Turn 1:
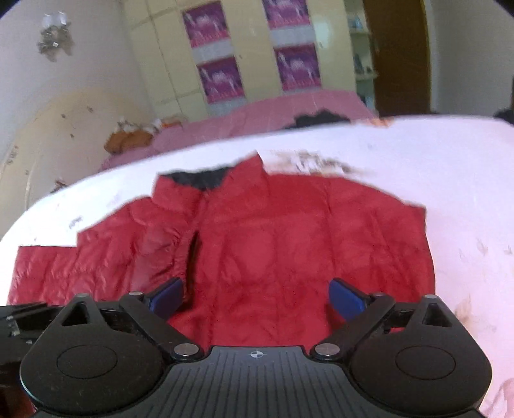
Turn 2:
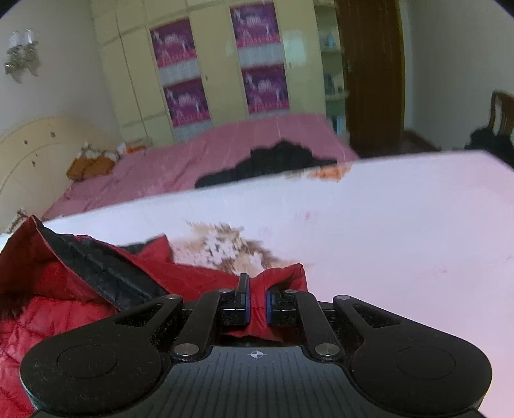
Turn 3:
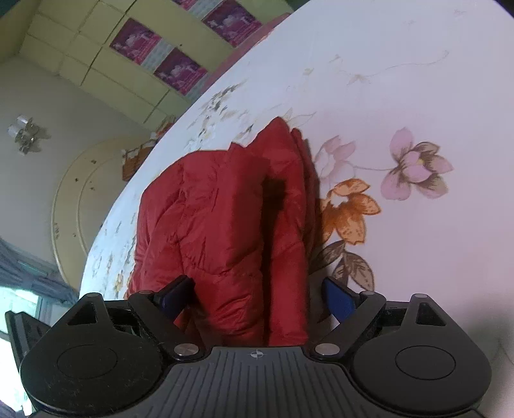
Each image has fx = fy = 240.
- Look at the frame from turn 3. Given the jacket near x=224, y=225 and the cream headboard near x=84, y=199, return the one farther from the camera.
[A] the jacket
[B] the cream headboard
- [B]
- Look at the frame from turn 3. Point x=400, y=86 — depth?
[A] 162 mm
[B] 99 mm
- [A]
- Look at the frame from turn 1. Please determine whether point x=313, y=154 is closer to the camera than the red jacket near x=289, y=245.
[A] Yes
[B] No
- [B]
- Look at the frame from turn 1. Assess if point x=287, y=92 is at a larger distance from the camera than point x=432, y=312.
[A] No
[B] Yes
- [B]
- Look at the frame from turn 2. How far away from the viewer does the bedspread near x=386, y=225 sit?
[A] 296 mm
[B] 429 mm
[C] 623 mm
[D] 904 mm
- [A]
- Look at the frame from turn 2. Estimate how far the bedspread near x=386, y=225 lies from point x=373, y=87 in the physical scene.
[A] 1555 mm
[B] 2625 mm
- [B]
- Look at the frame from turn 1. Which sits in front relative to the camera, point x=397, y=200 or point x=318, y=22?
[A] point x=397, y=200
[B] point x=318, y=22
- [A]
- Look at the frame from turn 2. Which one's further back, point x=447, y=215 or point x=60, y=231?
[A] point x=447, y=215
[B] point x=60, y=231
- [B]
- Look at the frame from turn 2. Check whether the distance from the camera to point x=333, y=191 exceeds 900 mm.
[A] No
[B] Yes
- [A]
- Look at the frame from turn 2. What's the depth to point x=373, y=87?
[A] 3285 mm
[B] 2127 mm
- [B]
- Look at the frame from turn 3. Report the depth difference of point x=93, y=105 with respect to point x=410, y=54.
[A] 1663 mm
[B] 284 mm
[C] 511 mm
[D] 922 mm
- [A]
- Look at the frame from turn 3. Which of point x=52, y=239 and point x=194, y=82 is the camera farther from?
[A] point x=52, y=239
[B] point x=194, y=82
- [B]
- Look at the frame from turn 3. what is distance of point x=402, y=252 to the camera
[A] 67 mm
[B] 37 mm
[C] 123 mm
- [C]
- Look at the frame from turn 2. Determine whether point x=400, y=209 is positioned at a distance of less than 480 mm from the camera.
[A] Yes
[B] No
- [A]
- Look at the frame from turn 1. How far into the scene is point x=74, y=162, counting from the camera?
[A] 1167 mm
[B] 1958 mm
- [A]
